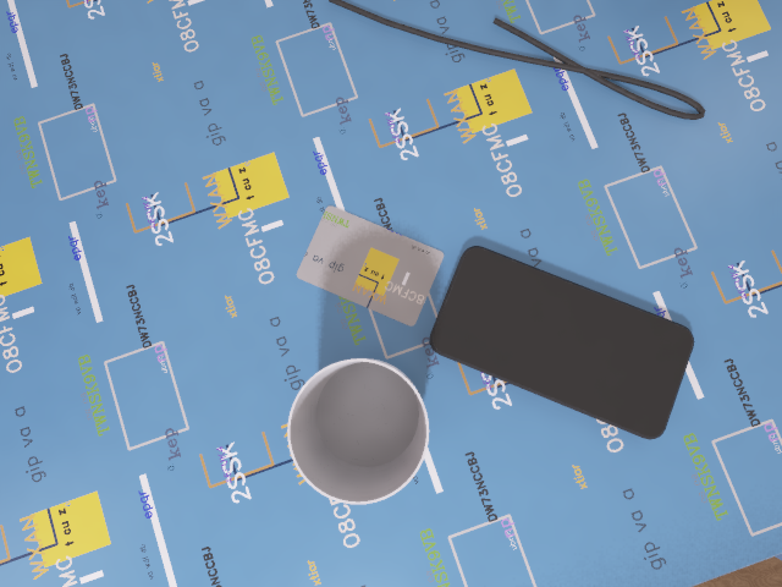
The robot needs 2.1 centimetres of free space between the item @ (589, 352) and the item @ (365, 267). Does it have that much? no
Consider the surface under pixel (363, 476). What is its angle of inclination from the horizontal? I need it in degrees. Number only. 88
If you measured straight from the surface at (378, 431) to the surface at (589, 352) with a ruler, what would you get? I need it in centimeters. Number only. 14.2
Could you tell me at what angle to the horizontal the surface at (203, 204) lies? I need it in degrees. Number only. 0
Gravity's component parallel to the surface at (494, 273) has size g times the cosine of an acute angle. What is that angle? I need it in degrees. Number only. 90
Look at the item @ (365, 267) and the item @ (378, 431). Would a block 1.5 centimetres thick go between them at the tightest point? yes
